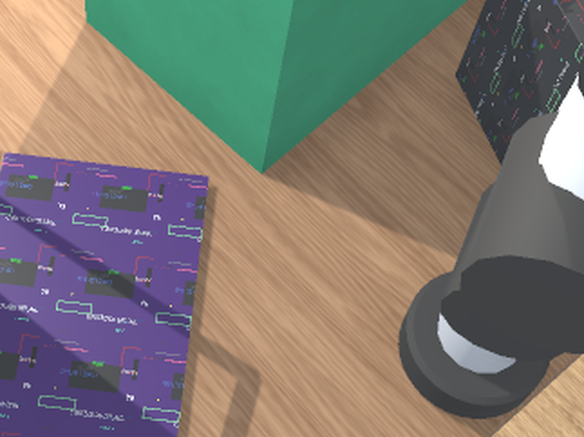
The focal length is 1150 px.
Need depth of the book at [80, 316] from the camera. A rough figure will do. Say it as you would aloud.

Seventy-nine centimetres.

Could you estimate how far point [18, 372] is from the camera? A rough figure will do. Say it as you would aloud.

Seventy-six centimetres.

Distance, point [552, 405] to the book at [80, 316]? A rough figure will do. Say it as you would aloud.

One hundred two centimetres.

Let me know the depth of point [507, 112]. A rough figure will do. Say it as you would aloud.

Eighty-seven centimetres.

